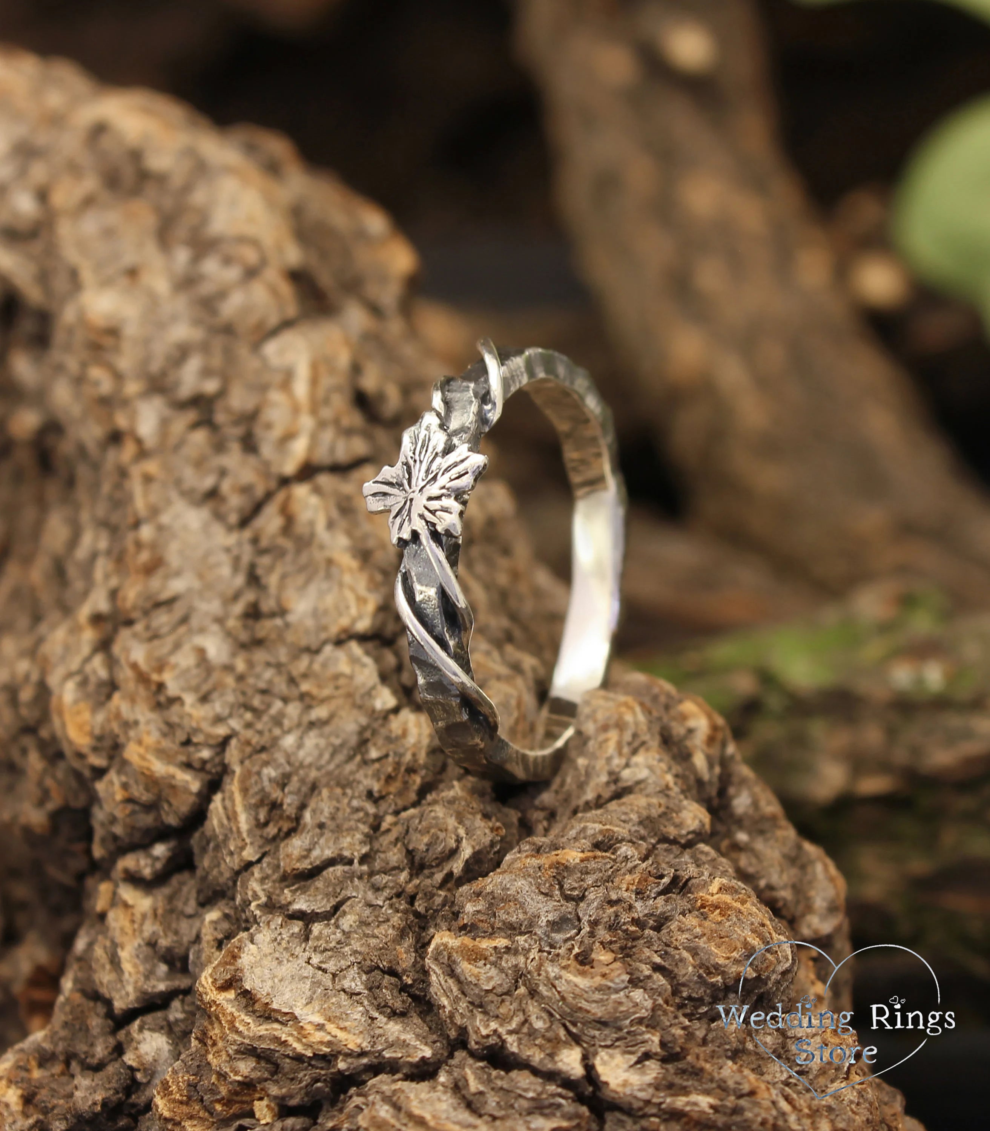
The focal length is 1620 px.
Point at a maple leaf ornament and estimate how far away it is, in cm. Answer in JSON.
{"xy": [425, 482], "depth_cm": 7.6}
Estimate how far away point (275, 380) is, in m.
0.09
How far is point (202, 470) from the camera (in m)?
0.09
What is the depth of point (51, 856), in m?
0.09
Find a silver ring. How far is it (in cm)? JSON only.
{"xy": [439, 534], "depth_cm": 7.6}
